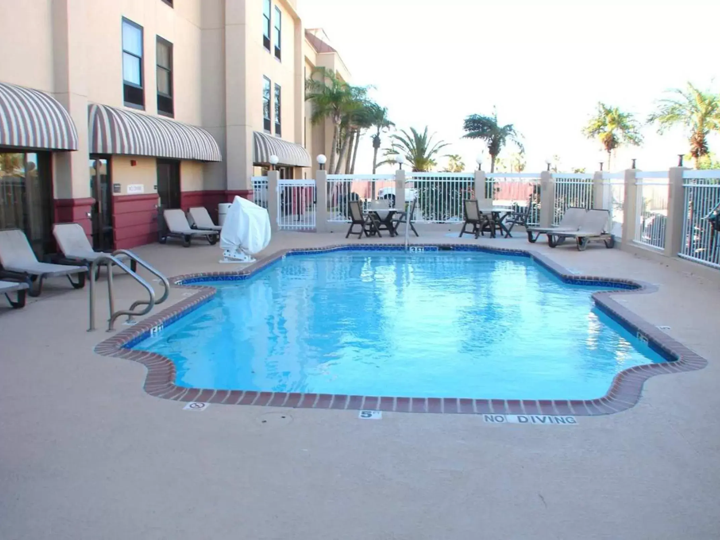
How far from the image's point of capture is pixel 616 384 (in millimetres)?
5552

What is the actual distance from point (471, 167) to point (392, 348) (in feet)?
194

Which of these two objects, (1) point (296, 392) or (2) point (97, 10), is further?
(2) point (97, 10)

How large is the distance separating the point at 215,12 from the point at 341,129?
17104 millimetres

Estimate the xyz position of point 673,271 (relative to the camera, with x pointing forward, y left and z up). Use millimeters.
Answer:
(12091, -5627, -33)

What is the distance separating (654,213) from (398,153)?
31.2 metres

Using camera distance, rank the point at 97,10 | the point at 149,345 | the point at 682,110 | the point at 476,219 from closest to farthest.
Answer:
the point at 149,345 < the point at 97,10 < the point at 476,219 < the point at 682,110

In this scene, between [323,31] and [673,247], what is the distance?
32353 mm

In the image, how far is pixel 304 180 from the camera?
20818 mm

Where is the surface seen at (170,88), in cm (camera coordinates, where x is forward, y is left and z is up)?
(1789, 501, 479)

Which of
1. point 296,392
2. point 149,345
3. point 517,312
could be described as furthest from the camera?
point 517,312

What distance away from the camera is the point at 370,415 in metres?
4.75

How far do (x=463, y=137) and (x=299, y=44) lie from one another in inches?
702

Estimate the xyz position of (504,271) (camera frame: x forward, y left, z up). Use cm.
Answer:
(1408, -301, -4)

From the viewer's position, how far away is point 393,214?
65.1 feet

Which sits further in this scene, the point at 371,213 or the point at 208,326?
the point at 371,213

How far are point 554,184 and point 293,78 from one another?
13.1 metres

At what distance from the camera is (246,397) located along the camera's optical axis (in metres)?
5.15

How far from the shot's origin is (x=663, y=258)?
43.4 ft

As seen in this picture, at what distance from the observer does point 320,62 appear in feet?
121

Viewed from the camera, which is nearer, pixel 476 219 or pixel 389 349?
pixel 389 349

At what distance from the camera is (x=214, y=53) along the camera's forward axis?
20.2 metres

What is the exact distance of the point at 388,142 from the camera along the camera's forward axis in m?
44.9
